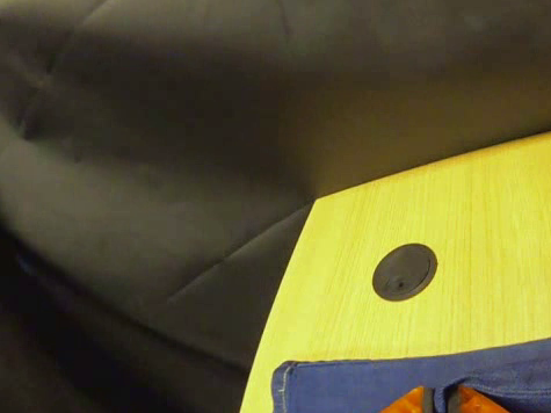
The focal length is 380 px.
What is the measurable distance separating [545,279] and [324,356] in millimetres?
159

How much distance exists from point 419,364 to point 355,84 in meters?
0.248

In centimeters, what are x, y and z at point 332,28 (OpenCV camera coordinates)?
(2.9, -15.7, 26.2)

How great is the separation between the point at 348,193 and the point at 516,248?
210 millimetres

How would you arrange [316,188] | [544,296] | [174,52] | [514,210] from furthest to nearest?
[316,188] → [174,52] → [514,210] → [544,296]

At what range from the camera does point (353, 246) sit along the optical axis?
0.307m

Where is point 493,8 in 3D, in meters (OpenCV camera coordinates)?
(0.135, -0.171, 0.202)

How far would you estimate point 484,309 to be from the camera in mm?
176

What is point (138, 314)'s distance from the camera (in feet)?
1.871

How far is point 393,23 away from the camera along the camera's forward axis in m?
0.242

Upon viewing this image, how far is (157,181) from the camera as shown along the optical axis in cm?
43.8

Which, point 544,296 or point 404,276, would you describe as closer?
point 544,296

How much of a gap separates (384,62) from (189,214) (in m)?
0.300

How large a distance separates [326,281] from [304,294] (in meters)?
0.025

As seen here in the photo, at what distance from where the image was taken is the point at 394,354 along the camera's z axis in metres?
0.197

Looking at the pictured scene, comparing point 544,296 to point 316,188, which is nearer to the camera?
point 544,296

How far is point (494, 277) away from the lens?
0.188 m

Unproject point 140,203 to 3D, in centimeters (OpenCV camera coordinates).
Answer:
(-17.8, -0.8, 46.1)

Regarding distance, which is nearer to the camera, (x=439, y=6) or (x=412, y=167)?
(x=439, y=6)

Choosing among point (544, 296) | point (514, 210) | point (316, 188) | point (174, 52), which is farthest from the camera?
point (316, 188)

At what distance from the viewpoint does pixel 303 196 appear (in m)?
0.419

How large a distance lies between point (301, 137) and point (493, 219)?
7.97 inches

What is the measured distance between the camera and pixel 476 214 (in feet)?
0.786
